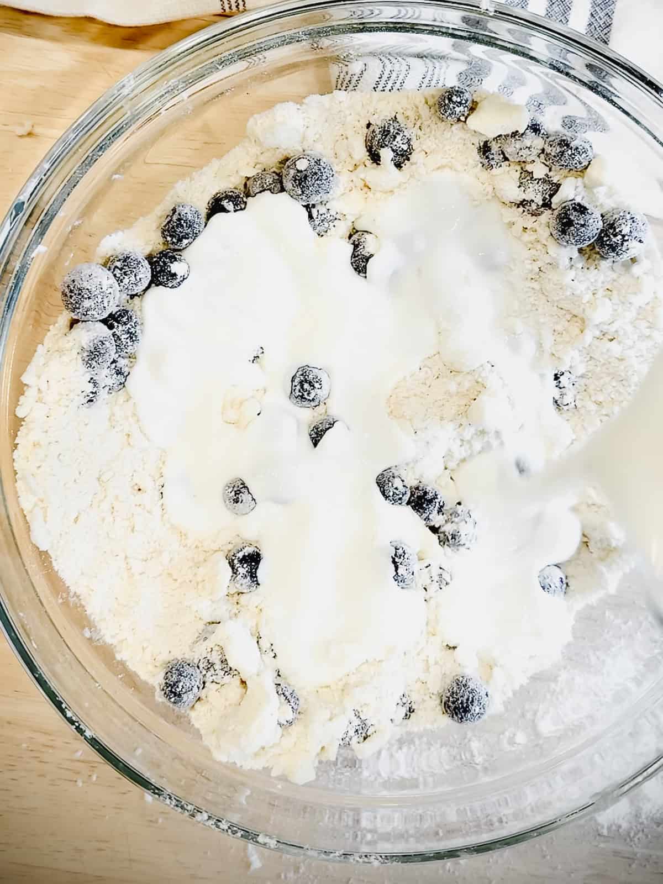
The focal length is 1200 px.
I'd like to know the width of the frozen blueberry seen at (89,291). Report lengths in mm. Leave out the unit. 16
